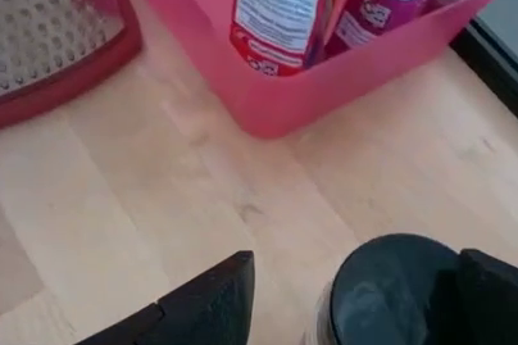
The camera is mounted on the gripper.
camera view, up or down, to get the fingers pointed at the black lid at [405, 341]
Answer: down
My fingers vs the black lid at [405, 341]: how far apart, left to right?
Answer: right: 0.011 meters
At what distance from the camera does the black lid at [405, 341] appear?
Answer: about 0.098 meters
